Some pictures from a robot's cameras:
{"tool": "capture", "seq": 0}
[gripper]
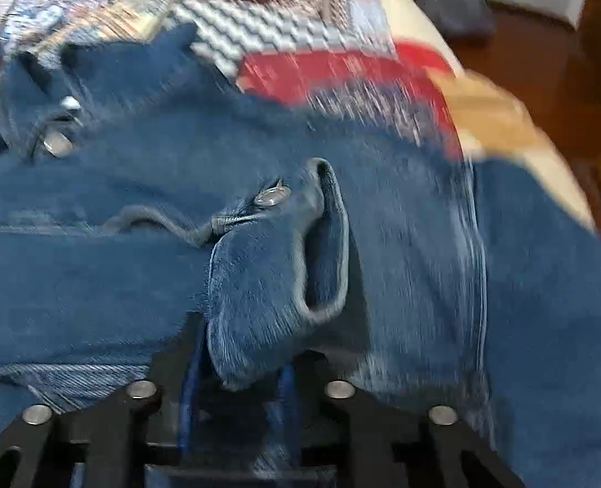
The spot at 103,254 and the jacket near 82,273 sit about 0.6 inches from each other.
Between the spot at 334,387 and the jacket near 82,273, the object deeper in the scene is the jacket near 82,273.
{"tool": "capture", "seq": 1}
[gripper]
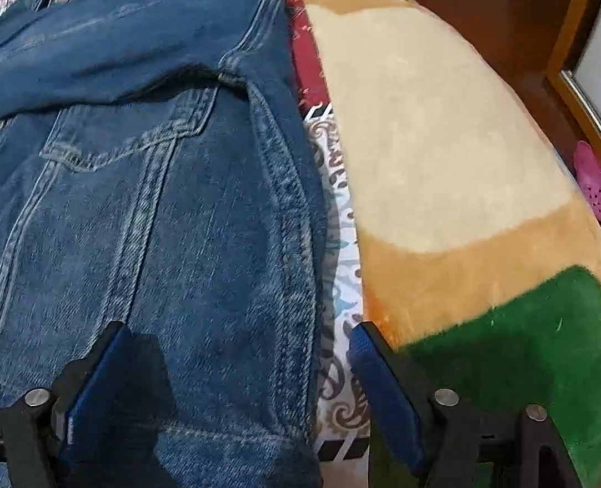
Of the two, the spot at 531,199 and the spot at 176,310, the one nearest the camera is the spot at 176,310.
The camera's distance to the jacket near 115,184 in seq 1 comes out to 5.6 inches.
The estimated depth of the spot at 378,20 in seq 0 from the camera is 13.8 inches.
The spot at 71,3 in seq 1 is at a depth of 8.3 inches.
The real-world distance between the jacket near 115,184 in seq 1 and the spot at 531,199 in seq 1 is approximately 8.1 inches.
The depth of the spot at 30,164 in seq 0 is 7.0 inches.
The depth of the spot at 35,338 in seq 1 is 4.2 inches.
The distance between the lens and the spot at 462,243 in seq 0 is 6.1 inches.
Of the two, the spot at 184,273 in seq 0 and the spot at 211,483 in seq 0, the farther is the spot at 184,273 in seq 0.
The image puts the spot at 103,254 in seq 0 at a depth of 5.8 inches.
